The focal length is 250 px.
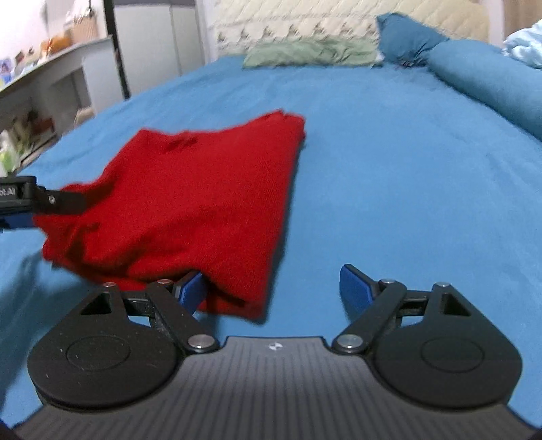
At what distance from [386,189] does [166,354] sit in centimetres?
24.3

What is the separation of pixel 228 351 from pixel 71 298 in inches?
7.71

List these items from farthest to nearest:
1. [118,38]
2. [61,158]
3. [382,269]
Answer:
[118,38] → [61,158] → [382,269]

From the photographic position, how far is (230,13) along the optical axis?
1.257 metres

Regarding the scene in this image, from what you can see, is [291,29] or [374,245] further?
[291,29]

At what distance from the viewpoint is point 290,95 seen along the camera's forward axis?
547mm

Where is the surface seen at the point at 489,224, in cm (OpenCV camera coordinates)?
(21.2, 0.8, 18.3)

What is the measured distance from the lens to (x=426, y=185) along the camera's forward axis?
9.39 inches

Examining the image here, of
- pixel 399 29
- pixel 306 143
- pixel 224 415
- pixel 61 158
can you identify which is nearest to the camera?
pixel 224 415

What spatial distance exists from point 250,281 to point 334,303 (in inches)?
2.29

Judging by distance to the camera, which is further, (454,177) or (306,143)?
(306,143)

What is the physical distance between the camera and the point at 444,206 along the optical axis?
0.691 feet

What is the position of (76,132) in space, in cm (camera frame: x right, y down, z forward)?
(-54.8, -23.1, 50.8)

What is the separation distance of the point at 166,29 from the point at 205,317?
159.9cm

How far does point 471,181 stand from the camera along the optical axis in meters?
0.239

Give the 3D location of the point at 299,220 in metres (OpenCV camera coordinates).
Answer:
(0.021, 0.004, 0.214)

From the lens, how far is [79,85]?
0.694m

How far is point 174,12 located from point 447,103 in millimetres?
1574

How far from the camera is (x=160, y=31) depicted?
40.38 inches

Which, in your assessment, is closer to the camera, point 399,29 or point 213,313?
point 213,313

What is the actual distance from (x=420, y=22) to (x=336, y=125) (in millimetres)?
1424

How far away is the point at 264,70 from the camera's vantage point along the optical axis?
0.904 metres

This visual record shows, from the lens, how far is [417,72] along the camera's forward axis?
0.899m
